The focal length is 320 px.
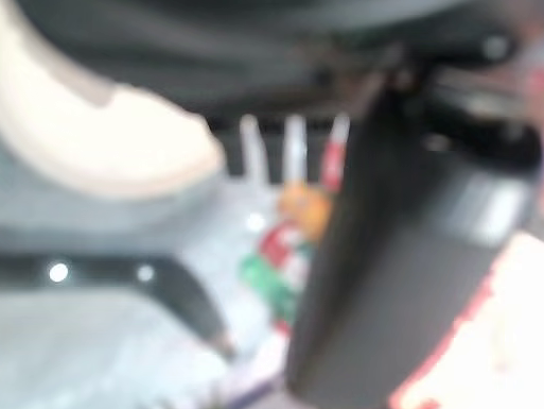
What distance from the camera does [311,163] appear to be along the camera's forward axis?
0.509ft

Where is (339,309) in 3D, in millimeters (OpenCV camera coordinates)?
(16, 25, 75)

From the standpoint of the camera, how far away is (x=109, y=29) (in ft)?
0.165

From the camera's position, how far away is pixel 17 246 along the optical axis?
0.242 m

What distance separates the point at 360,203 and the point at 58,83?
0.182m

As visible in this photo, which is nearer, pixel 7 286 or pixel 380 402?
pixel 380 402

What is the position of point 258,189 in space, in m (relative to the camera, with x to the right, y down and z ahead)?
(-0.015, -0.017, 0.369)

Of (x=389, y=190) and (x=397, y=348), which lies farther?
(x=397, y=348)

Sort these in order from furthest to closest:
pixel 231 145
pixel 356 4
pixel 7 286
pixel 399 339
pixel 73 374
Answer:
1. pixel 73 374
2. pixel 7 286
3. pixel 231 145
4. pixel 399 339
5. pixel 356 4

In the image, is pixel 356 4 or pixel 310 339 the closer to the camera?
pixel 356 4

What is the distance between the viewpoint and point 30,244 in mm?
247

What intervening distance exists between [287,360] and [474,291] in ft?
0.205

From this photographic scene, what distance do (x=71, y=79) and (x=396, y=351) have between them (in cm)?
19.7

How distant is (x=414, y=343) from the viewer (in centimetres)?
7.6

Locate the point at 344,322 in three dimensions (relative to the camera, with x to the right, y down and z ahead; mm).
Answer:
(18, 29, 76)

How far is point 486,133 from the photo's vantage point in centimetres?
4.6

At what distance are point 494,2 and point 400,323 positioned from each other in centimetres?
6.1

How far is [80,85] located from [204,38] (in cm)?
16.9

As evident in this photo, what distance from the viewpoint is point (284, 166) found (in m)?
0.182

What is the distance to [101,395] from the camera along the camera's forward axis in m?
0.441

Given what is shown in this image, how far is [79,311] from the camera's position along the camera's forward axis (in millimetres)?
324

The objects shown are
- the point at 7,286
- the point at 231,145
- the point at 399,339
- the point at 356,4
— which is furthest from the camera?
the point at 7,286
